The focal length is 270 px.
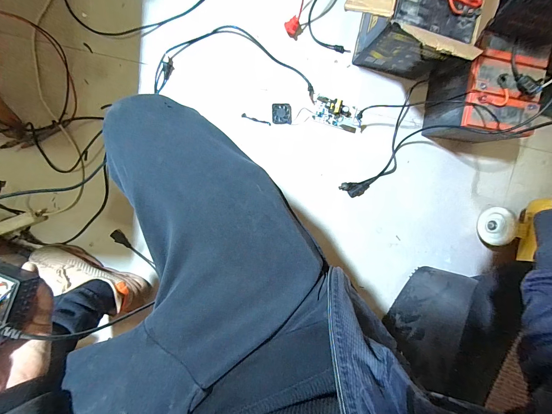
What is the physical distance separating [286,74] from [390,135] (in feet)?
1.11

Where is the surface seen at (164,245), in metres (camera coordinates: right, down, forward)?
(-0.146, 0.050, 0.351)

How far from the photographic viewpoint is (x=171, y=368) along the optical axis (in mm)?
313

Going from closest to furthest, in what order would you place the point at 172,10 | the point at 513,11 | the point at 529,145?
the point at 513,11
the point at 172,10
the point at 529,145

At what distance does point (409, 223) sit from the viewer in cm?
81.7

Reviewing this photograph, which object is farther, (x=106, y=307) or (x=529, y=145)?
(x=529, y=145)

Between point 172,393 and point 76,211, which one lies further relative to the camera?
point 76,211

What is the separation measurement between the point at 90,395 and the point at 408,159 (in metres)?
0.85

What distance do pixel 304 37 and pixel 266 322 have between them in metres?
0.71

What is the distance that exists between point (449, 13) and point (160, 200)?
662 mm

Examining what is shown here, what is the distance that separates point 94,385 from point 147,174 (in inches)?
10.21

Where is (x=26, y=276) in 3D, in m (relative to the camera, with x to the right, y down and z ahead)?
(-0.285, 0.080, 0.306)

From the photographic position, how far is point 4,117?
60.0 centimetres

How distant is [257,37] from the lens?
2.307ft

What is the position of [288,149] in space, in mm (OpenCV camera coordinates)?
(36, -161, 756)

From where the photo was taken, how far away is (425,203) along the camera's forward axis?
2.672 feet

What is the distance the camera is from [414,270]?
828 millimetres

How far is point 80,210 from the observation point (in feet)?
2.34

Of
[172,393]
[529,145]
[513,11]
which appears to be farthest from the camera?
[529,145]

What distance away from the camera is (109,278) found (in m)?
0.68

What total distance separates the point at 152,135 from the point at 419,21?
0.57 m

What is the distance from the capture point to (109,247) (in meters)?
0.72

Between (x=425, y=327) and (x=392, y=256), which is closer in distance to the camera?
(x=425, y=327)
